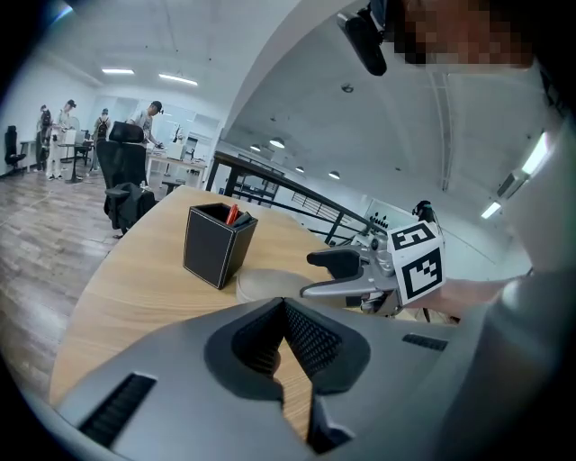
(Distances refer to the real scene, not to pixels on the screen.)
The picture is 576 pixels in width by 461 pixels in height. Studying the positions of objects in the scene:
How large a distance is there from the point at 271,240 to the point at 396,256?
421 mm

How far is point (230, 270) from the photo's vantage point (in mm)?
229

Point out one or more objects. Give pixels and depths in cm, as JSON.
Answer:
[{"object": "case", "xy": [262, 283], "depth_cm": 20.3}]

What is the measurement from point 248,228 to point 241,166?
864mm

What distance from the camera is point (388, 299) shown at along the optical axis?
134mm

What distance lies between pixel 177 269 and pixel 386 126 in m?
4.460

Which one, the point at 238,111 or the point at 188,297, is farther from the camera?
the point at 238,111

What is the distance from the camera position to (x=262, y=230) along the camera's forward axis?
22.72 inches

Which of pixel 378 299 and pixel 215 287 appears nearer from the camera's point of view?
pixel 378 299

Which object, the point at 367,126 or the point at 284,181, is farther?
the point at 367,126

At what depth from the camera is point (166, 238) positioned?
26.1 cm

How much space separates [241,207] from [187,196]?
300 millimetres

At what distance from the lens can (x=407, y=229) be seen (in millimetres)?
160

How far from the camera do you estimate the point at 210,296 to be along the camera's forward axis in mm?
195

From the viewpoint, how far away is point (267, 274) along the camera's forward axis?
0.735 feet

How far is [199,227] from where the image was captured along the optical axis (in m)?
0.187

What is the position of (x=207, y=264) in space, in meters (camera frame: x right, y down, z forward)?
(-0.131, 0.056, 0.203)

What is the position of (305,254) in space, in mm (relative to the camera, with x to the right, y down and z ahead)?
(73, 94, 521)
